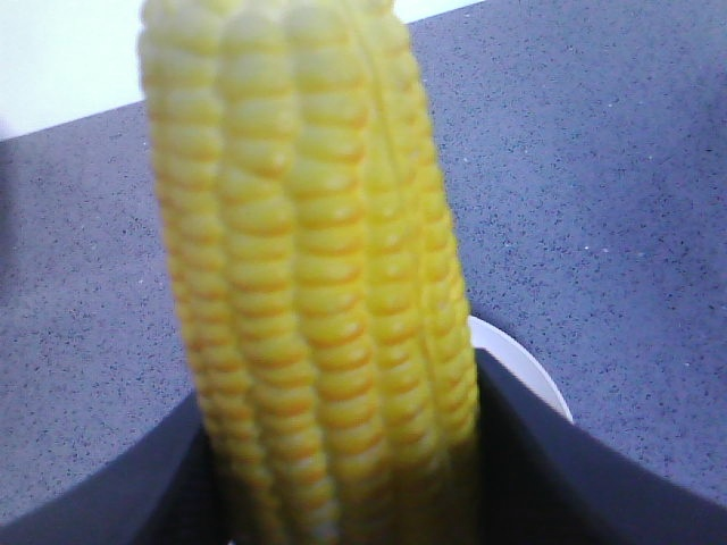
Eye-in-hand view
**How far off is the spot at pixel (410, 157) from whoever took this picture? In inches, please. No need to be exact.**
3 in

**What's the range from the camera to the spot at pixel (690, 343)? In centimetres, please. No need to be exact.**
38 cm

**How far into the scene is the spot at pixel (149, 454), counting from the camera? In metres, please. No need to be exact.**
0.08 m

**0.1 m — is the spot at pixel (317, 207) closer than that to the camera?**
yes

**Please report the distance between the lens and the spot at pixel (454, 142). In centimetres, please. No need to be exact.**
47 cm

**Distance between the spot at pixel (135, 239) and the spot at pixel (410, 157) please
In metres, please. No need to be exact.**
0.43 m

